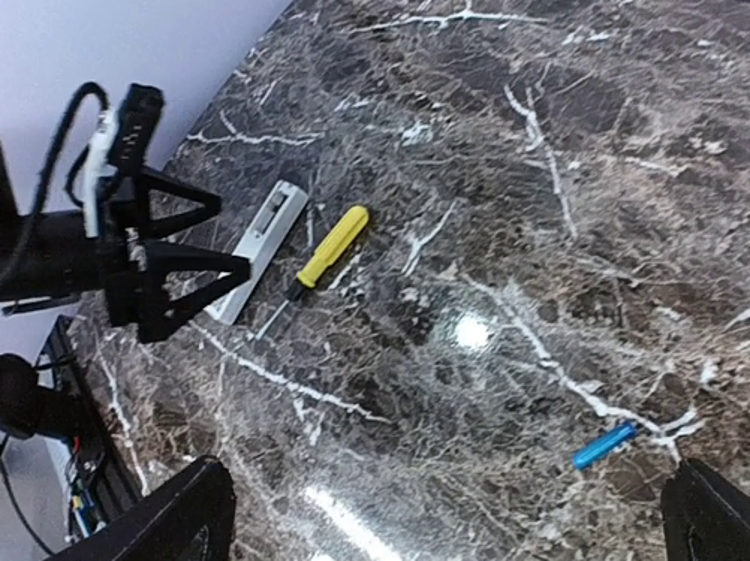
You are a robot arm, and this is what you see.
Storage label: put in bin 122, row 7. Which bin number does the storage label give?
The label gives bin 122.

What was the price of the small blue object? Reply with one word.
Unknown

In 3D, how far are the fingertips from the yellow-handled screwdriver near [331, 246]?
The fingertips are 0.354 m from the yellow-handled screwdriver near [331, 246].

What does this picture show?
A black robot gripper is near a brown marble-patterned surface holding a yellow-handled screwdriver, a long grey object and a small blue object.

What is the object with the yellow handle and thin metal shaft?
It is a screwdriver.

